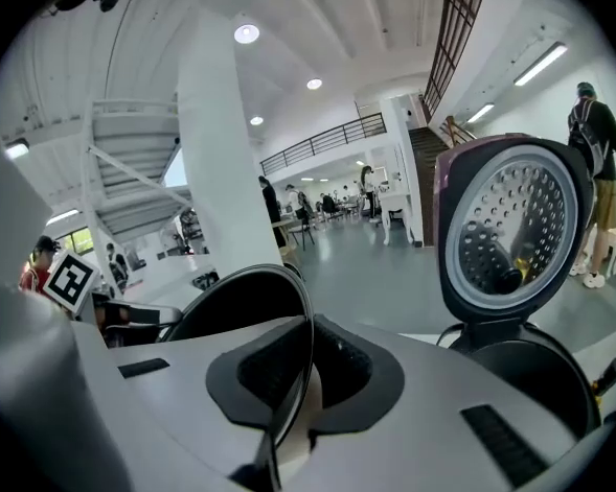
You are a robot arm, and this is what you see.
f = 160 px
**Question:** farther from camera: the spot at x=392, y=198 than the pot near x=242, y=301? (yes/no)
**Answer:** yes

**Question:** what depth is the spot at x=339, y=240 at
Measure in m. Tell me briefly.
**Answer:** It's 3.2 m away.

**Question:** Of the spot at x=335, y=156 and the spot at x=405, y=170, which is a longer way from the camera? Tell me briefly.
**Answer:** The spot at x=335, y=156, it's more distant.

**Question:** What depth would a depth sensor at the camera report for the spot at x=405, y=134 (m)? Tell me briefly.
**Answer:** About 1.5 m from the camera.

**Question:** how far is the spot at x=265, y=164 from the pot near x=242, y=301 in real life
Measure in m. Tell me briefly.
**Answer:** The distance is about 7.4 m.

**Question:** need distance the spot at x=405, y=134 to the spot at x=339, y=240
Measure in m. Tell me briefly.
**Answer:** It's about 2.2 m.

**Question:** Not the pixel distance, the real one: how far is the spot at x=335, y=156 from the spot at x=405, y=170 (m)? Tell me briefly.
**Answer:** It's about 3.9 m.

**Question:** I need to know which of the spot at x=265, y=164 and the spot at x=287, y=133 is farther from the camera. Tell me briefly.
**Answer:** The spot at x=265, y=164 is the more distant one.

